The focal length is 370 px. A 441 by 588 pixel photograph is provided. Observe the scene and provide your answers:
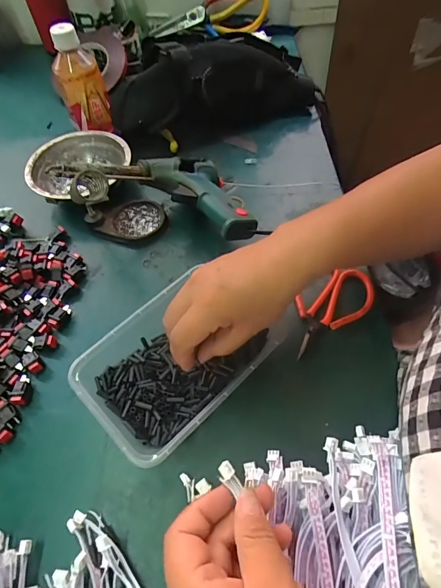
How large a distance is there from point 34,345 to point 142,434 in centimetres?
14.4

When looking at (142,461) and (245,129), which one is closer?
(142,461)

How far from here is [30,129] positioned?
0.639 m

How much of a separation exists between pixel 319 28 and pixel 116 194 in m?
0.460

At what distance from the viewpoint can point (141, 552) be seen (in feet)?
0.869

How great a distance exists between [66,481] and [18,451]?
5.2cm

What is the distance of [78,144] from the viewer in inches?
19.31

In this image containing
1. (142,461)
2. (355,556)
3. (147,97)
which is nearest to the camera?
(355,556)

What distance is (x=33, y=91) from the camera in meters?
0.688

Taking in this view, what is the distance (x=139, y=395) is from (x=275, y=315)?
0.133m

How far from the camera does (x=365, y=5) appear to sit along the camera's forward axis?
55.9 cm

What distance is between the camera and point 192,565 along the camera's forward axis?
0.603 ft

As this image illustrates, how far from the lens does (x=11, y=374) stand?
0.337 meters

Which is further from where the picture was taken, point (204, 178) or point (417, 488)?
point (204, 178)

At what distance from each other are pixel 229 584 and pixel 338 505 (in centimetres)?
9.2

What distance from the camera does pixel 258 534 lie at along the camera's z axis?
0.196 m

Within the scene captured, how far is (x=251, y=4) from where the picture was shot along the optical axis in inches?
22.26

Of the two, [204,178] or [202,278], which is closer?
[202,278]

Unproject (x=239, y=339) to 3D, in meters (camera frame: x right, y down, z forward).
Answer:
(0.015, 0.035, 0.286)

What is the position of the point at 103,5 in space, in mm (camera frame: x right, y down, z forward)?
(-192, -471, 603)

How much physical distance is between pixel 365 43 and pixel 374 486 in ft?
2.292

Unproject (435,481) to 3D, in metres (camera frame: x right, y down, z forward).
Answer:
(0.103, 0.090, 0.177)

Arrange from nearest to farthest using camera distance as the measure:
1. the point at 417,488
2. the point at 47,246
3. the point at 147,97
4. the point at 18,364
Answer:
the point at 417,488
the point at 18,364
the point at 47,246
the point at 147,97
